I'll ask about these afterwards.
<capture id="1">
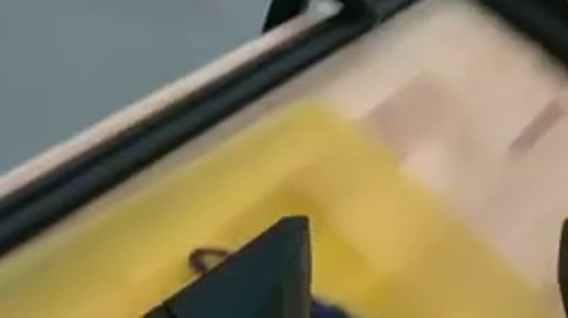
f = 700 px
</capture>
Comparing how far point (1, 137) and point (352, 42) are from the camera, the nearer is point (352, 42).
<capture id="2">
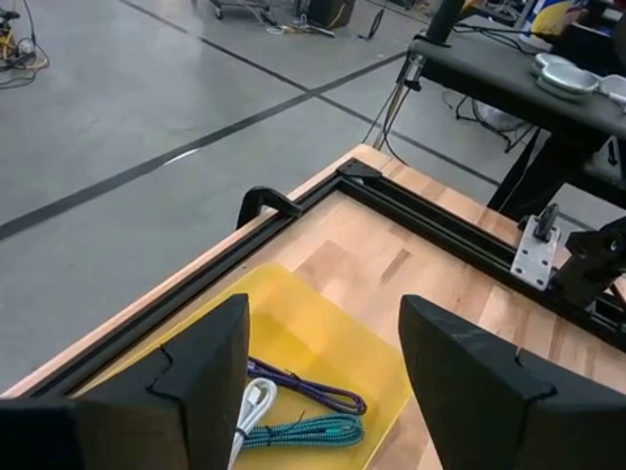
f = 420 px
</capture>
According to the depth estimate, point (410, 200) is 703 mm from the camera.
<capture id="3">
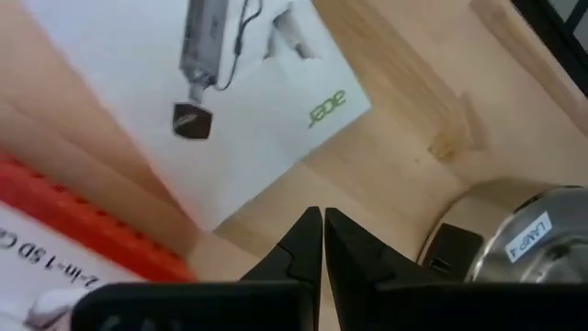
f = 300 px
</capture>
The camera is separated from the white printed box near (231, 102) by 125 mm.
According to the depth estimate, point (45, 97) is 115 mm from the camera.
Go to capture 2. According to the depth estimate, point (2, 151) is 1817 mm from the camera.
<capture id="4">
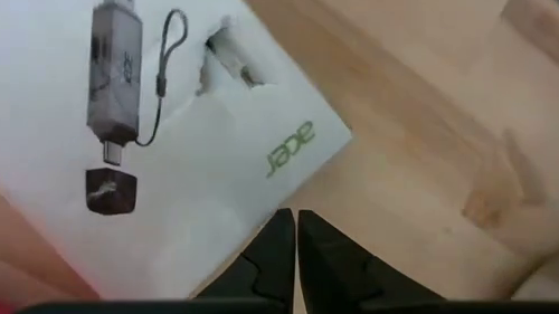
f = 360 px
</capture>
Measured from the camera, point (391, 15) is 153 mm away.
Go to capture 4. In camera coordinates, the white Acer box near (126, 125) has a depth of 112 mm.
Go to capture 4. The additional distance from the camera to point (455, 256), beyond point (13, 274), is 42 mm.
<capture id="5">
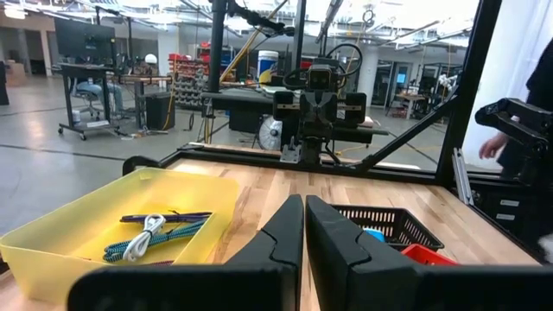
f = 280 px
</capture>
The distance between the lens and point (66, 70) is 3752 mm.
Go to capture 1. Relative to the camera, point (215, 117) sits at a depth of 459 mm.
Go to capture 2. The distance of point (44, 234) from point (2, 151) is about 613 mm.
